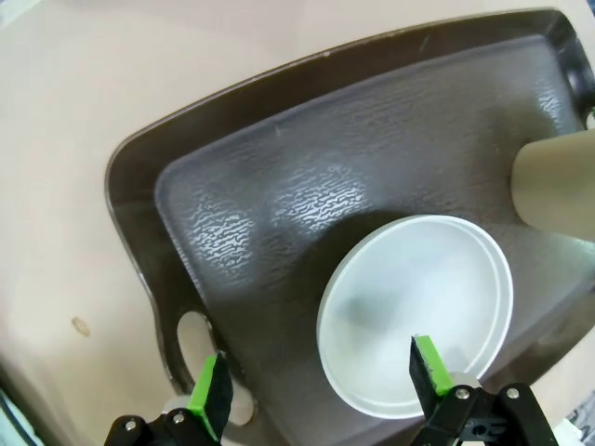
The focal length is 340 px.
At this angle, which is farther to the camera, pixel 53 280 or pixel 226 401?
pixel 53 280

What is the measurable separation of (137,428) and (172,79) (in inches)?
6.90

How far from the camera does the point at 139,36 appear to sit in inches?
6.58

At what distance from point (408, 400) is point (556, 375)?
279 mm

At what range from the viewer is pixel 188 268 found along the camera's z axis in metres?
0.189

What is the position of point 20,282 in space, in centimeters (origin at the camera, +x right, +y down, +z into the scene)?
(-17.2, 3.3, 16.4)

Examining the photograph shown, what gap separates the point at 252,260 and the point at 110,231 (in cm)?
8.6

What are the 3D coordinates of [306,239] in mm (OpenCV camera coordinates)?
(9, 5, 201)

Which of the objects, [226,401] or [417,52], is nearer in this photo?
[226,401]

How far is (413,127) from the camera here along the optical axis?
209 millimetres

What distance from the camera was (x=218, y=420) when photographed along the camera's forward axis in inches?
4.16

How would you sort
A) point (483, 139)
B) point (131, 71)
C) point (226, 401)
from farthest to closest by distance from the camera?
point (483, 139) → point (131, 71) → point (226, 401)

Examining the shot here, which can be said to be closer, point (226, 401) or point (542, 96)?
point (226, 401)

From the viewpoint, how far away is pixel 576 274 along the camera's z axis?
25.2cm

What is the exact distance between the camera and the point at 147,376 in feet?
0.622

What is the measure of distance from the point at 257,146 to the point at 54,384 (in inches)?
8.32

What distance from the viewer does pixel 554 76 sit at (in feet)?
0.720

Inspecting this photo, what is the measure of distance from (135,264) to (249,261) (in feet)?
0.218

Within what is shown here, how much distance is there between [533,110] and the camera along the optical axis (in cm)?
21.8

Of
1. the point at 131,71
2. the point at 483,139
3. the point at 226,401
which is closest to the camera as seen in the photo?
the point at 226,401

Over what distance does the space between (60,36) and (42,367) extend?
0.219 m

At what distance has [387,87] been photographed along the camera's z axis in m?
0.203

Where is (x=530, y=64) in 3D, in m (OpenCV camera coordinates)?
(0.208, -0.144, 0.215)
